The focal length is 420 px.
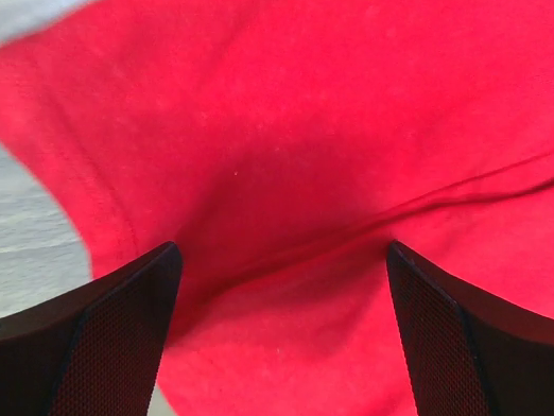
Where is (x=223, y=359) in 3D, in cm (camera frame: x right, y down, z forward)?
(-2.1, 5.9, 16.4)

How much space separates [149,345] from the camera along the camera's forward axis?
12.2 centimetres

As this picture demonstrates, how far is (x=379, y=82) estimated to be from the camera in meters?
0.126

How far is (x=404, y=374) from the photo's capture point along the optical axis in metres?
0.165

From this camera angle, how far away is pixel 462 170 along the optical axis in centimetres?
13.5

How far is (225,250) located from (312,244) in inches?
1.22

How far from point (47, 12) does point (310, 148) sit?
3.55 inches

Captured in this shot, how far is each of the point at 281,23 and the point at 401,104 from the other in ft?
0.144

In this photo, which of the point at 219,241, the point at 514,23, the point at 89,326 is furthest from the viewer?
the point at 219,241

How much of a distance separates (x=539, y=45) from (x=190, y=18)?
0.104m

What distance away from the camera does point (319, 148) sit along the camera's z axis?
0.134 meters

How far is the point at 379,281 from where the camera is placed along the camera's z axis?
6.01 inches

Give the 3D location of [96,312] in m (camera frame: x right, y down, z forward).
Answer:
(-0.039, 0.023, 0.092)

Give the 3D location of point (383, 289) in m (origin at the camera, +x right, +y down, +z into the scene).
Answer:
(0.040, 0.030, 0.154)

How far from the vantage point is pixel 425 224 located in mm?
143

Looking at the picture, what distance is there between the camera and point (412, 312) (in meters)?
0.118

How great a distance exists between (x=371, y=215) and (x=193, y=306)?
7.4cm

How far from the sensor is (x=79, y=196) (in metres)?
0.146

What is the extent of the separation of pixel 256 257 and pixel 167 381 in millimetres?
67

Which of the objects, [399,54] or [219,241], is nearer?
[399,54]

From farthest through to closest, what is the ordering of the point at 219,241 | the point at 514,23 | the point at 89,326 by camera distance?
the point at 219,241, the point at 514,23, the point at 89,326

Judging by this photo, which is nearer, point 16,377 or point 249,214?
point 16,377

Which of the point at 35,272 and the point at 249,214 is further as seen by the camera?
the point at 35,272
